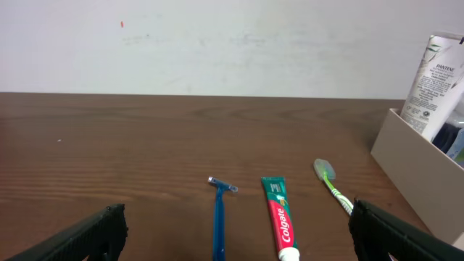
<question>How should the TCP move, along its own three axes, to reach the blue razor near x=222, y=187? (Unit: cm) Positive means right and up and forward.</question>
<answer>-1.4, -14.9, 19.7</answer>
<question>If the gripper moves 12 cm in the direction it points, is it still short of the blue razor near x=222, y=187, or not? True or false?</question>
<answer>True</answer>
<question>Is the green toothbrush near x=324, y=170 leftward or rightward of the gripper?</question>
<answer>right</answer>
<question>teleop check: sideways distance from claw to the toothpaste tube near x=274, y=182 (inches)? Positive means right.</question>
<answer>2.4</answer>
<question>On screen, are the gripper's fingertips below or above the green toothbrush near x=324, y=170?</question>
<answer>Below</answer>
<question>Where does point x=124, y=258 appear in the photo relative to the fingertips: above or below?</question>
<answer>Below</answer>
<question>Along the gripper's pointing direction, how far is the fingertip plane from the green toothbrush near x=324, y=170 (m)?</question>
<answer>0.232</answer>
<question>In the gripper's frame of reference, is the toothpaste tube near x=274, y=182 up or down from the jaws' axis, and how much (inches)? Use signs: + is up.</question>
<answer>-5.7</answer>
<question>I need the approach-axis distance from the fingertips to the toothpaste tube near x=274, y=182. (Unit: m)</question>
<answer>0.203</answer>
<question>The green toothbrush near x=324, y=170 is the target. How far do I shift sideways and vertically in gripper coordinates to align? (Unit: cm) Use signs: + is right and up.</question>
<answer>14.3, -14.4</answer>
